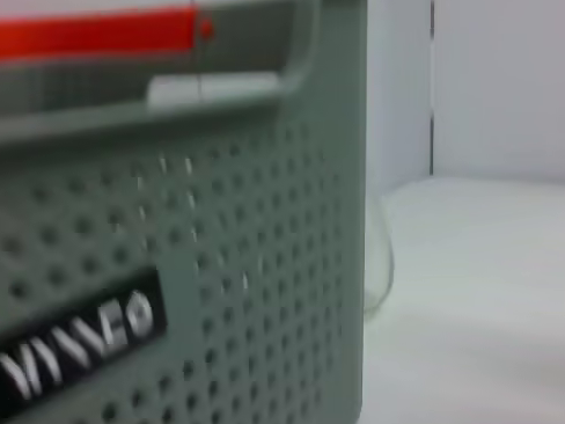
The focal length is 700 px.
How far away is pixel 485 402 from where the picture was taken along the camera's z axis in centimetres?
35.4

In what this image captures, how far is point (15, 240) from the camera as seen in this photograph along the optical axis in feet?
0.541

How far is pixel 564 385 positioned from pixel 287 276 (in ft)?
0.626

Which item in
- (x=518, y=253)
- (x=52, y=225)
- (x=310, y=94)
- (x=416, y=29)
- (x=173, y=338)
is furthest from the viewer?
(x=416, y=29)

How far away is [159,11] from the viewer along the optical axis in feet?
1.286

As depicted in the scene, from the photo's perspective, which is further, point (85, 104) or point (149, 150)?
point (85, 104)

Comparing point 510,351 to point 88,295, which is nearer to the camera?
point 88,295

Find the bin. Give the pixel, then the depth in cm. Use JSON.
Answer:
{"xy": [227, 320], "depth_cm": 22.9}

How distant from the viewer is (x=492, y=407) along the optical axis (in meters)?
0.351

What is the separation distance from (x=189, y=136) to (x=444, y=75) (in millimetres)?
712

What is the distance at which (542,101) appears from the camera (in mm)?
811

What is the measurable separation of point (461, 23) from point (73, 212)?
2.449 ft

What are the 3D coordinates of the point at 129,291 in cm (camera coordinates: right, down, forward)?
(-4.3, 2.2, 19.3)

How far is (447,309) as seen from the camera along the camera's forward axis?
0.472 m

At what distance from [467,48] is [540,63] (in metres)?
0.084

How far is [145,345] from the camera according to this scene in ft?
0.657

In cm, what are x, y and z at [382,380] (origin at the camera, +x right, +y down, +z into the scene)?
(5.3, 9.0, 38.0)

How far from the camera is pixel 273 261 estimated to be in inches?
9.75
